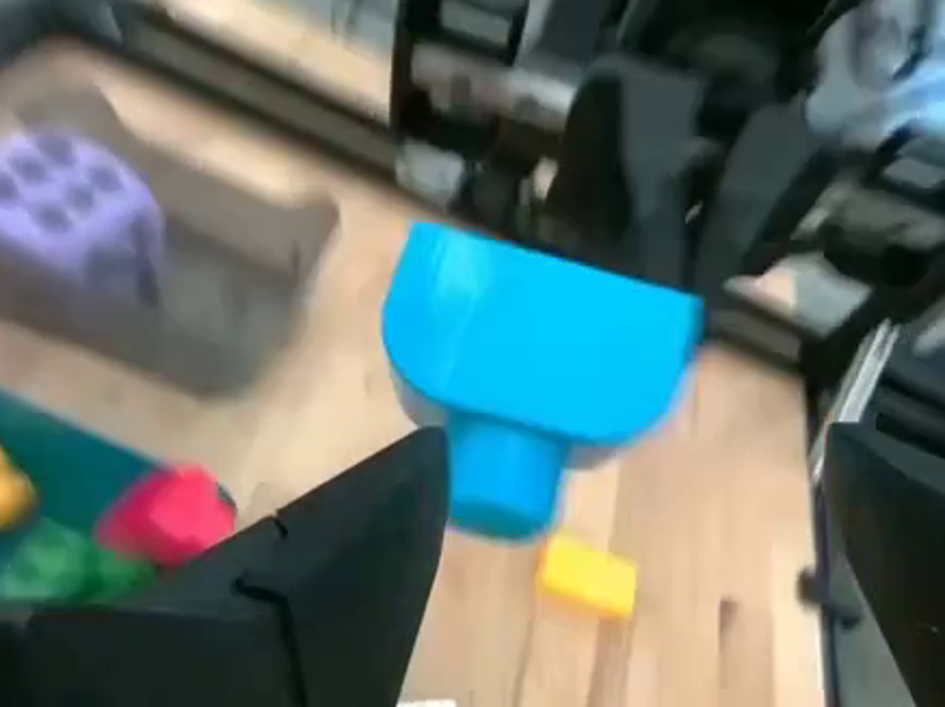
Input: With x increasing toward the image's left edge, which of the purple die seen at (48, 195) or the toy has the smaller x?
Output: The toy.
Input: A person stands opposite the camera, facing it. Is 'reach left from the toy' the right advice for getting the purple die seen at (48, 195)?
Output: No.
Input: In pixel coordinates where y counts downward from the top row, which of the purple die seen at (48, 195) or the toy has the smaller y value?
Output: The purple die.
